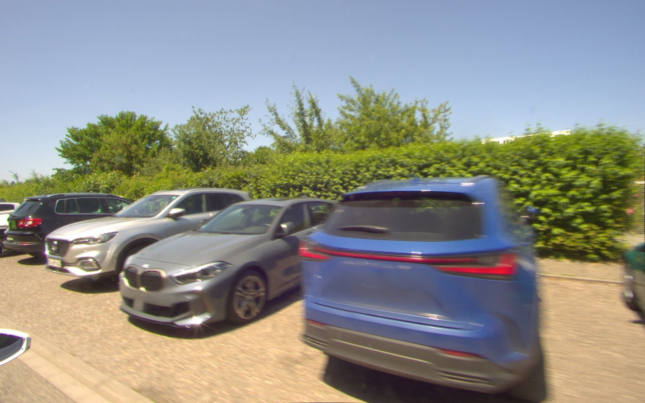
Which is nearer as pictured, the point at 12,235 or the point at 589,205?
the point at 589,205

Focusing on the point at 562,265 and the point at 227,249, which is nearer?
the point at 227,249

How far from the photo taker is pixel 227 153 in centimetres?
2595

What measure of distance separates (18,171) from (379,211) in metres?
36.9

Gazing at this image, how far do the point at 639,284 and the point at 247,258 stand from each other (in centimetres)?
457

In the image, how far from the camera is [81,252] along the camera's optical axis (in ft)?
17.2

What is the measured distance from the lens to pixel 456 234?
2.52m

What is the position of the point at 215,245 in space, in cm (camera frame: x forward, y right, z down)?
(408, -133, 45)

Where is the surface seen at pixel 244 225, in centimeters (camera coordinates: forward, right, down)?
(615, -147, 32)

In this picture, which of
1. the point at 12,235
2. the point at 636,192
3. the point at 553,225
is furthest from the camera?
the point at 12,235

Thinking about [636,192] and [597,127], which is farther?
[597,127]

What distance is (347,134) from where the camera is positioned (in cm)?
1207

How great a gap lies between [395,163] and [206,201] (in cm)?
452

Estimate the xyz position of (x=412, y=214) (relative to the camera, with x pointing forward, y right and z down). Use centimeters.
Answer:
(290, 79, 5)

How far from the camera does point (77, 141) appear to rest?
3160 cm

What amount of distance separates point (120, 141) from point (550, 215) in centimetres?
2535

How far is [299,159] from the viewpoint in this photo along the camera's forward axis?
33.6 ft

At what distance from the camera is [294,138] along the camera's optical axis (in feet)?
40.9

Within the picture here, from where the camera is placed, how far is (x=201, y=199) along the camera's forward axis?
735cm

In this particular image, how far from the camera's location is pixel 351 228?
238 centimetres

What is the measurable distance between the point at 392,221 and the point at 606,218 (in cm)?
621

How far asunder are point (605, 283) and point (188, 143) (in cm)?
2112

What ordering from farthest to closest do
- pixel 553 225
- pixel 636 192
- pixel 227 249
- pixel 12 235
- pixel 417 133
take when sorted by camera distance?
1. pixel 417 133
2. pixel 12 235
3. pixel 553 225
4. pixel 636 192
5. pixel 227 249
